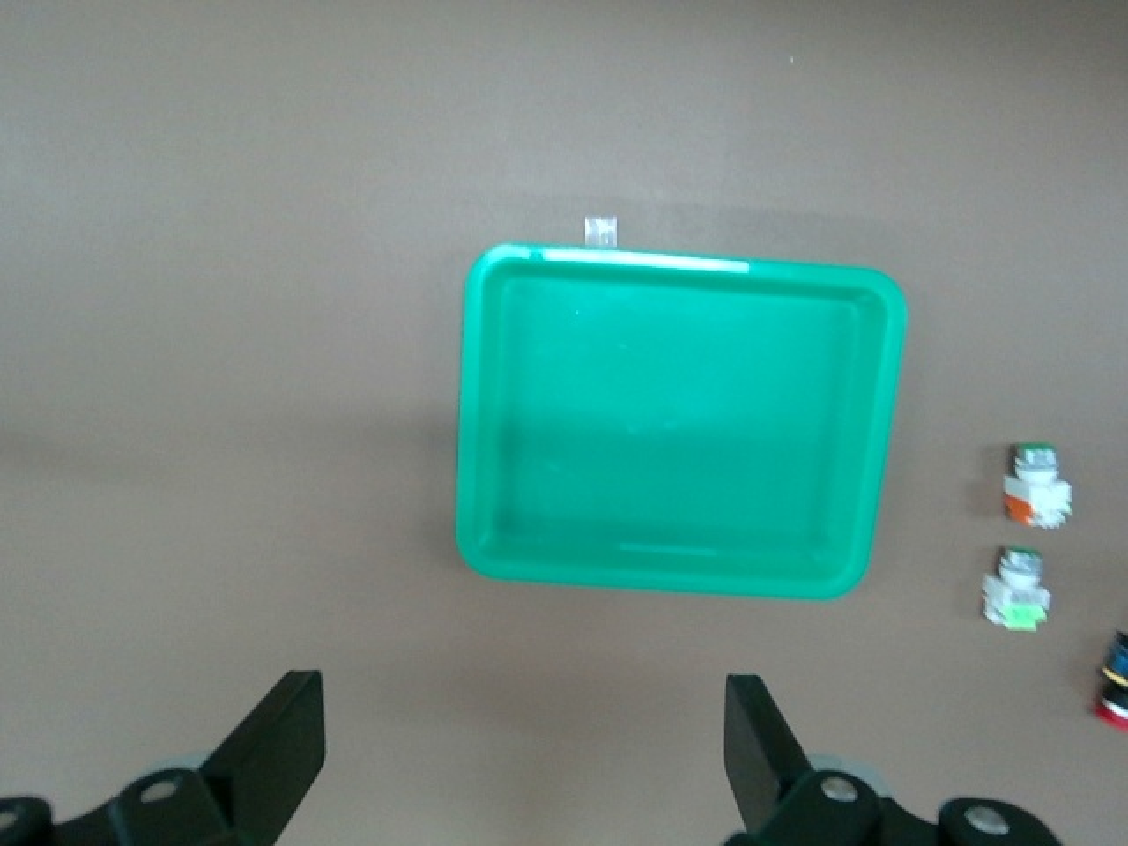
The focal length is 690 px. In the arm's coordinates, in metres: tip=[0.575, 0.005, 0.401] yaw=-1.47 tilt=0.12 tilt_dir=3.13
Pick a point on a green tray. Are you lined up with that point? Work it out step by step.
Green tray: at (675, 418)
Spot straight below the gripper: (563, 403)
Error right in the picture ≈ 0.091 m
Error up in the picture ≈ -0.014 m
Picture right, in the arm's axes = (cos(yaw), sin(yaw)) = (cos(-1.47), sin(-1.47)) = (0.101, -0.995)
Picture up, in the arm's axes = (-sin(yaw), cos(yaw)) = (0.995, 0.101)
Move = error right × picture right + error up × picture up = 0.091 × (0.101, -0.995) + (-0.014) × (0.995, 0.101) = (-0.005, -0.092) m
Goal = tip + move = (0.575, 0.005) + (-0.005, -0.092) = (0.570, -0.087) m
Distance to move = √((-0.005)² + (-0.092)²) = 0.092 m
Lined up (within 0.02 m)? 0.092 ≥ 0.02, so no
